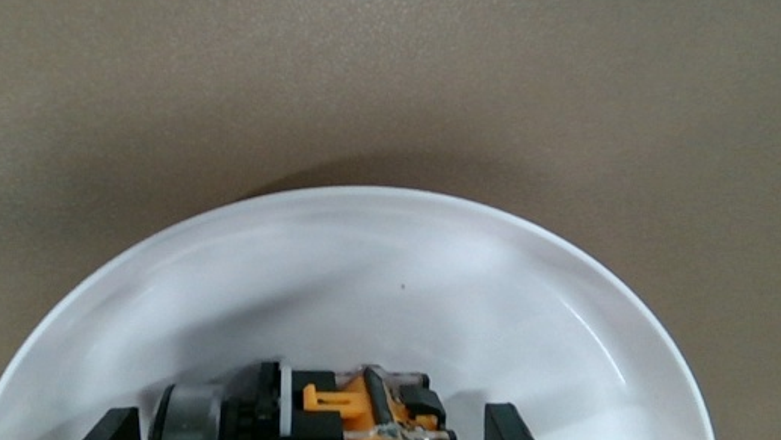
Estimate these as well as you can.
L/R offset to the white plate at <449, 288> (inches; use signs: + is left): -1.4
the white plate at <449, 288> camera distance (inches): 5.7
